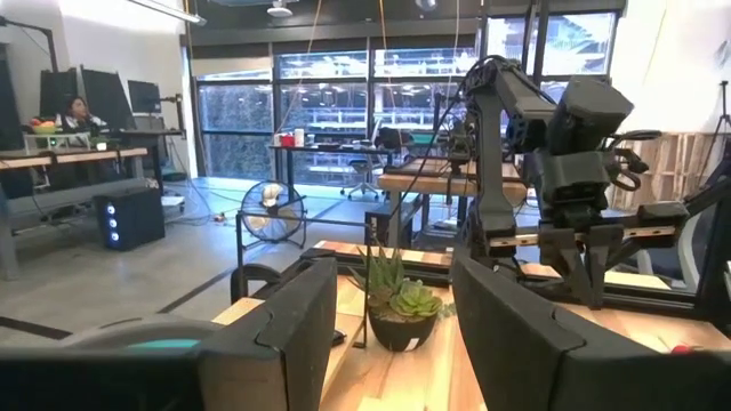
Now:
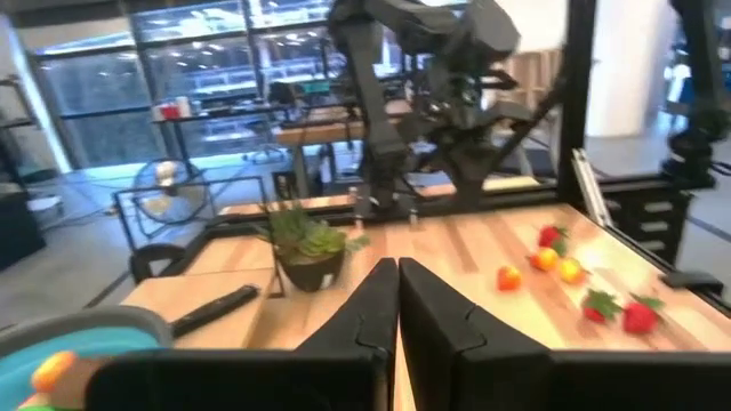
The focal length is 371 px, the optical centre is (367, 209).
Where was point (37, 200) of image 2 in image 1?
[168, 197]
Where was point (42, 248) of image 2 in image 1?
[161, 238]
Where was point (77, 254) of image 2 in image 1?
[184, 249]
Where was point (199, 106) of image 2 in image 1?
[312, 139]
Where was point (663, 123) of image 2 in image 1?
out of view
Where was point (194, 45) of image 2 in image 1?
[320, 85]
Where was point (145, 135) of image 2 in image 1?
[261, 156]
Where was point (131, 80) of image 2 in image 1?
[261, 108]
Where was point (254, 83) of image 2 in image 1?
[364, 125]
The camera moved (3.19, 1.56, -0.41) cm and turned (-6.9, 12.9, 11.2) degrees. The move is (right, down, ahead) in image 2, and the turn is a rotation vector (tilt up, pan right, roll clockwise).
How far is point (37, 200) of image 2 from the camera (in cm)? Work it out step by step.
In image 1: (168, 197)
Lens distortion: small
Corrected for the turn = (168, 197) rotated by (6.9, -12.9, -11.2) degrees = (39, 201)
Parallax in x = 39 - 37 = 2 px, too small to triangulate
Estimated depth ≈ 351.4 cm
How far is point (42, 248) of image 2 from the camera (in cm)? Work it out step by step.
In image 1: (161, 238)
Lens distortion: small
Corrected for the turn = (161, 238) rotated by (6.9, -12.9, -11.2) degrees = (44, 249)
Parallax in x = 44 - 42 = 2 px, too small to triangulate
Estimated depth ≈ 295.8 cm
